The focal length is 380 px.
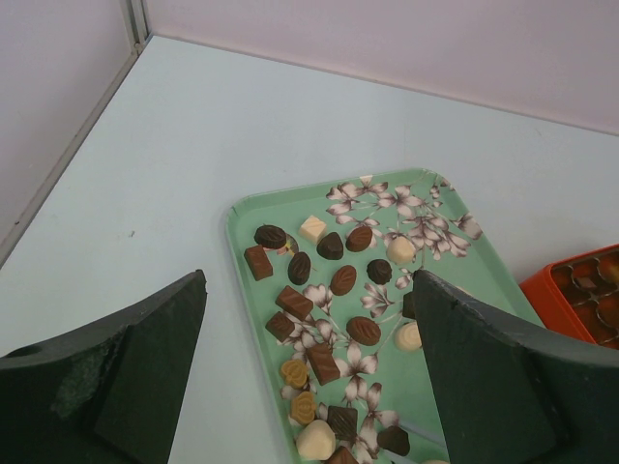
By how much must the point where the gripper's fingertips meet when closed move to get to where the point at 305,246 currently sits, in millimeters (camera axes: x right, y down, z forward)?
(-7, -4, 283)

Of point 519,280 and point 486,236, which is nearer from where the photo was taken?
point 519,280

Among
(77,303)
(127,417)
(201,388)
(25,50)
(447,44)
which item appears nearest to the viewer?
(127,417)

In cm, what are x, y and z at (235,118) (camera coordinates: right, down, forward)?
(-11.0, -16.6, 53.6)

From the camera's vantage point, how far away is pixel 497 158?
0.590m

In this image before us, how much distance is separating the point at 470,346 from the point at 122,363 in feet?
0.275

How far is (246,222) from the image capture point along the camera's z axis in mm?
437

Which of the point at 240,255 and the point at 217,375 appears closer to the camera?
the point at 217,375

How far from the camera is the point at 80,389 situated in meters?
0.070

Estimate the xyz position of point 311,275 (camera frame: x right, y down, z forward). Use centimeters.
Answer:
(-0.1, 4.5, 41.4)

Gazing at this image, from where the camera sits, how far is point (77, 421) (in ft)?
0.227

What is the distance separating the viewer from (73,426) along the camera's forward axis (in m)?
0.068

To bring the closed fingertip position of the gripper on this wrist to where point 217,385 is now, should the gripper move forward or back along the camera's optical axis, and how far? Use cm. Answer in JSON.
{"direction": "forward", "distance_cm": 19.0}

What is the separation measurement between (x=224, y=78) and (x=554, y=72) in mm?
538

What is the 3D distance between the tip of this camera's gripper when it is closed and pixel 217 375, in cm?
23.9

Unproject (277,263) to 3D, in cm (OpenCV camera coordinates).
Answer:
(-3.9, 3.1, 41.4)

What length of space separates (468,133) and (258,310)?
0.455m

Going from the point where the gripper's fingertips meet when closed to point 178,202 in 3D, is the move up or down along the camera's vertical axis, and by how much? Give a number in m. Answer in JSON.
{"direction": "up", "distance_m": 0.055}

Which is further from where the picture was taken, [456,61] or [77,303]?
[456,61]

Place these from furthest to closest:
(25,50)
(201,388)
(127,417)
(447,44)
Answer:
1. (447,44)
2. (25,50)
3. (201,388)
4. (127,417)

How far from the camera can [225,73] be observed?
0.590 metres

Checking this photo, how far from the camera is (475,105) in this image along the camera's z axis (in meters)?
0.662

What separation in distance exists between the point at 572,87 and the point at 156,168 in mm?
678

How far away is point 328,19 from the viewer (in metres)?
0.590

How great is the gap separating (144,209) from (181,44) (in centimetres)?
33.9

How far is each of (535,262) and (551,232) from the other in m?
0.069

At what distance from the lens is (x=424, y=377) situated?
373mm
